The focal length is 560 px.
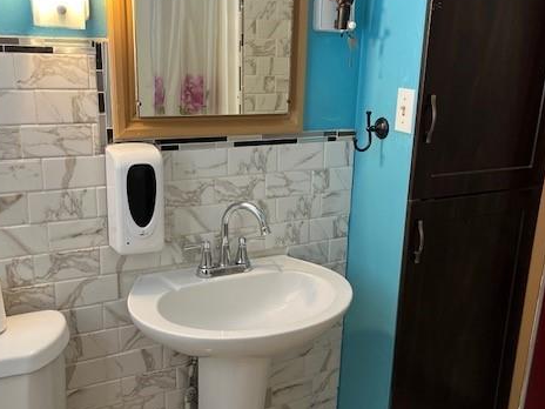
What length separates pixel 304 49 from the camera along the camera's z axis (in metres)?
1.64

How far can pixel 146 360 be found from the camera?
65.0 inches

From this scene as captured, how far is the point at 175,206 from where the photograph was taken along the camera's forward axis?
1.58m

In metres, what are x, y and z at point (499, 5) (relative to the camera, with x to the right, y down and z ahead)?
(0.63, -0.55, 1.53)

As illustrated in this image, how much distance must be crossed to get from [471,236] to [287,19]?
0.85 m

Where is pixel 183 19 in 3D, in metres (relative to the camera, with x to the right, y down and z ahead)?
(-0.23, -0.48, 1.47)

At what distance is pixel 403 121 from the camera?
1540 millimetres

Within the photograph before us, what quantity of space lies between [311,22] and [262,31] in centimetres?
16

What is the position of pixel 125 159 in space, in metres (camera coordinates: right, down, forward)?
(-0.36, -0.11, 1.38)

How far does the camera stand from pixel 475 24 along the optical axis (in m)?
1.51

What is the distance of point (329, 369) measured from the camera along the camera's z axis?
196 centimetres

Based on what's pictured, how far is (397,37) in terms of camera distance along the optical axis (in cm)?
154

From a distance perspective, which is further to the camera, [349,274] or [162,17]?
[349,274]

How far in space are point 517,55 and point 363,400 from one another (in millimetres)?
1178

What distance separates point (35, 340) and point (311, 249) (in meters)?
0.86

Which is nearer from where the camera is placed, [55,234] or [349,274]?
[55,234]

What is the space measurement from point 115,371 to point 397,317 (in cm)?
83

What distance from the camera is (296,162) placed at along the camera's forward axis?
172 centimetres

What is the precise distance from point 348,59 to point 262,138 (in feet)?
1.20

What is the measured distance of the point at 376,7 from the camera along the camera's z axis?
5.28ft
